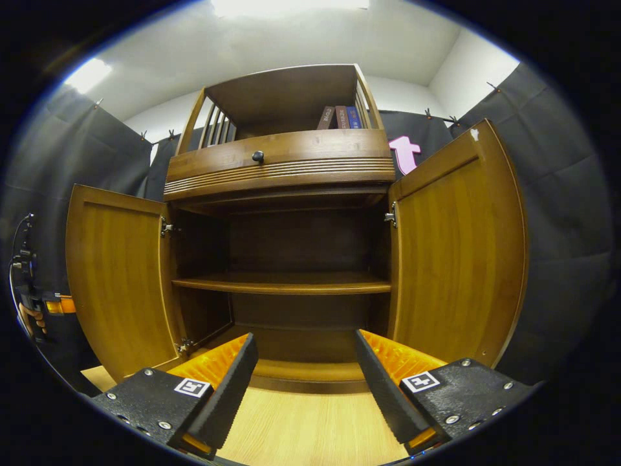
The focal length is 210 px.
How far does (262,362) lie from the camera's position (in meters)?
0.518

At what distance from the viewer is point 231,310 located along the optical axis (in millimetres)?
819

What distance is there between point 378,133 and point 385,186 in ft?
0.494

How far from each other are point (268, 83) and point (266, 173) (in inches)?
22.26

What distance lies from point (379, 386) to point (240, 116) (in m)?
1.126

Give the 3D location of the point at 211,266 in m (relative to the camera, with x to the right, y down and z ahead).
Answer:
(-0.361, 0.137, 0.683)

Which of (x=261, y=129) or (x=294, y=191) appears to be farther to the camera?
(x=261, y=129)

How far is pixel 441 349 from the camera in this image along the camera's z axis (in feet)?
0.649

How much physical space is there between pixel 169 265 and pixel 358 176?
53.0 cm

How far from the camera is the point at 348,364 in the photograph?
1.689 feet

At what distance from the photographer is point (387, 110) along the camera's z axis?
107.6 cm

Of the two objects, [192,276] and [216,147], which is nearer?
[216,147]

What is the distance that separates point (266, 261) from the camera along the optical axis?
824 millimetres

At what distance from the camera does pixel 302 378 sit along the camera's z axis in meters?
0.440

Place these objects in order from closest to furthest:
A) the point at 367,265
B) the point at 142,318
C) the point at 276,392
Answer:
the point at 142,318 < the point at 276,392 < the point at 367,265

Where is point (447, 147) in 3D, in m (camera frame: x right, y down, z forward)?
(0.170, -0.119, 0.194)

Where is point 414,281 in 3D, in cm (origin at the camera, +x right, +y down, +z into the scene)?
(18.0, 9.2, 31.4)

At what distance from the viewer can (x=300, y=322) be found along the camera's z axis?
81.3cm

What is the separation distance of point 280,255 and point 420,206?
62.6cm

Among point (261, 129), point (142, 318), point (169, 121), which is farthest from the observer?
point (169, 121)

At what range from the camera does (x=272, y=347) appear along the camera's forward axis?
628 millimetres

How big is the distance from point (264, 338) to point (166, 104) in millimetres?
2618

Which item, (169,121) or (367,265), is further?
(169,121)
